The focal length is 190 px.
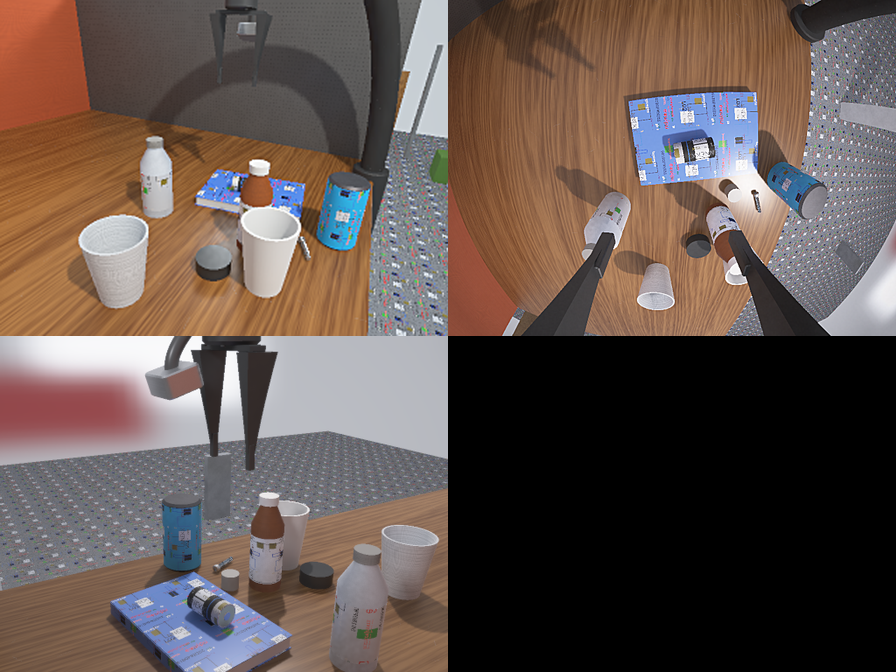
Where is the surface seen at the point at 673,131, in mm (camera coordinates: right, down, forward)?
(3, -59, 297)

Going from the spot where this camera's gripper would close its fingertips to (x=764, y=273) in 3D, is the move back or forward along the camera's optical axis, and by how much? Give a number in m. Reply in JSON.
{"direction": "back", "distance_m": 0.036}

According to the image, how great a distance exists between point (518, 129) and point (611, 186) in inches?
9.97

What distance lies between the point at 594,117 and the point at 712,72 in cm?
22.2

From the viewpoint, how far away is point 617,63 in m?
0.277

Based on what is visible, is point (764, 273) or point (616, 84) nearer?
point (764, 273)

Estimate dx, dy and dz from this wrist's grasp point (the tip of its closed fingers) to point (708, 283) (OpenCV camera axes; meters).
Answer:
(0.103, 0.286, 0.351)

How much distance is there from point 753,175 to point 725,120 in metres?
0.132

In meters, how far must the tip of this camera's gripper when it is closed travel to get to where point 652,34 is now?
0.316

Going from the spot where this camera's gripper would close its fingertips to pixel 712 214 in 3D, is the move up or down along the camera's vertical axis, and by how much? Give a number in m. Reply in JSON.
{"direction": "down", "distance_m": 0.048}

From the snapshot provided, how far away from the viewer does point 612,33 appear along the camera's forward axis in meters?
0.258

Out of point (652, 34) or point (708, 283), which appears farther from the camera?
point (708, 283)

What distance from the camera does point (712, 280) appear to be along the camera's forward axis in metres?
0.441

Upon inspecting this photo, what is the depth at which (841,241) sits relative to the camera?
1.556 meters

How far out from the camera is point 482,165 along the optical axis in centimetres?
32.7

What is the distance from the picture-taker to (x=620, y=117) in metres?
0.307

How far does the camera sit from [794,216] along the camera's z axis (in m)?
1.387

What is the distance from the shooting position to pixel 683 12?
248 mm

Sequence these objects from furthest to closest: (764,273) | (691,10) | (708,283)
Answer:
(708,283)
(691,10)
(764,273)

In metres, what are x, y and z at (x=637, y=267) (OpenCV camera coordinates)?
(-0.087, 0.252, 0.419)

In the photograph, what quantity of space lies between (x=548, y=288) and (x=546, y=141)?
21.91 inches

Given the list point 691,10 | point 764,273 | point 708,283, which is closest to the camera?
point 764,273

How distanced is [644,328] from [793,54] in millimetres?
982

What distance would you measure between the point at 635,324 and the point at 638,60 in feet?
2.737

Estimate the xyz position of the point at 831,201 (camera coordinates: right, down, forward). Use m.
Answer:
(1.586, 0.331, 1.359)

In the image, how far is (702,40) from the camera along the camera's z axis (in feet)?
0.872

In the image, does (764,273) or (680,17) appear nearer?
(764,273)
